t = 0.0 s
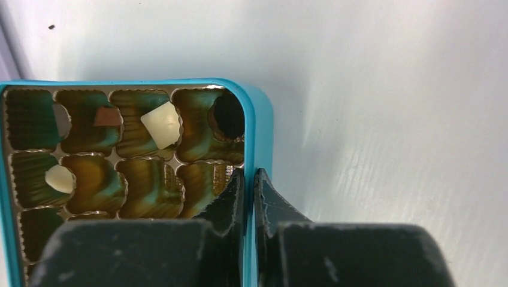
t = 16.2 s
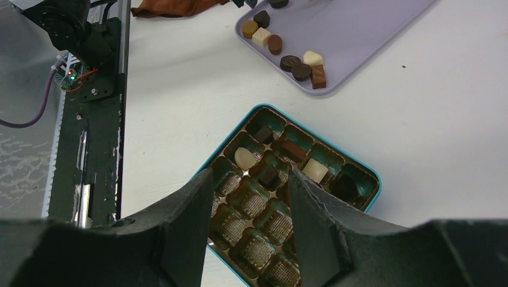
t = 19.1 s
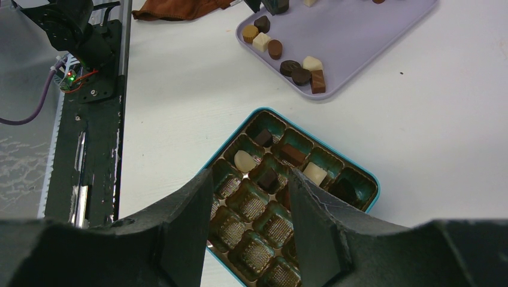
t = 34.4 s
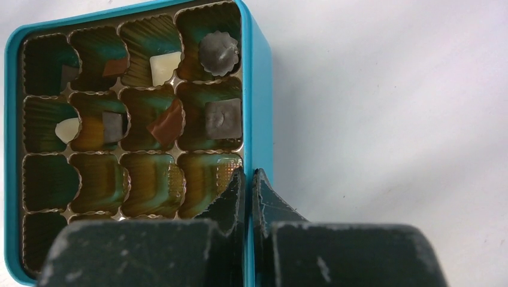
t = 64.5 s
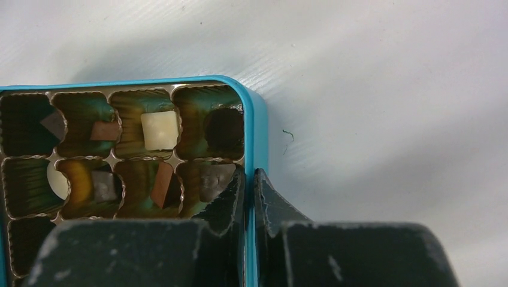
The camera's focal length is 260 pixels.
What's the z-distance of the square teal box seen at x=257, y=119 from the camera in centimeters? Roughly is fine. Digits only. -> 15
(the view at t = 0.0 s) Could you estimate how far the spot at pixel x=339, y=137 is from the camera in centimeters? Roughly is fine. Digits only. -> 17
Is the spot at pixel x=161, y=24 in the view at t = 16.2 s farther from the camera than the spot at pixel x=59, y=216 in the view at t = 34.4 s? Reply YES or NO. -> YES
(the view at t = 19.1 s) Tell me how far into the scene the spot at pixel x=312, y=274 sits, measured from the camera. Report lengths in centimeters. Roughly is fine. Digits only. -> 9
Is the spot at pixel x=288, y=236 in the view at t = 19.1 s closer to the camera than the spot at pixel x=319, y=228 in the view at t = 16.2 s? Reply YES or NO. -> NO
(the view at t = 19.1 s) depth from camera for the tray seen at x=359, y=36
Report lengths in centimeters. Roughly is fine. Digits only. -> 43
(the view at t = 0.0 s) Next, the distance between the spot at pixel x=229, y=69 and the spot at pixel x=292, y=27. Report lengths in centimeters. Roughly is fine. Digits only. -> 5
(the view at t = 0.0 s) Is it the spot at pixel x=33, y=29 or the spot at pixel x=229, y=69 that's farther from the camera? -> spot at pixel x=33, y=29
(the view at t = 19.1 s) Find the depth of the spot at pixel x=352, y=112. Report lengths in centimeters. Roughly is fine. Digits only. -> 38
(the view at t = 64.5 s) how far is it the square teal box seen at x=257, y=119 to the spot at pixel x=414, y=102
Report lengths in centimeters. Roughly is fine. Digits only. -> 11
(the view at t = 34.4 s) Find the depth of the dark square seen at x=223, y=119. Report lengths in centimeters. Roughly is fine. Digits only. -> 18
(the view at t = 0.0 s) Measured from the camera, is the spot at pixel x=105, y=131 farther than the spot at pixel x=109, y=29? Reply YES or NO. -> NO
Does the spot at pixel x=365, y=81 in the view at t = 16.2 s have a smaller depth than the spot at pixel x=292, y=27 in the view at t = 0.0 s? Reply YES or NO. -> NO
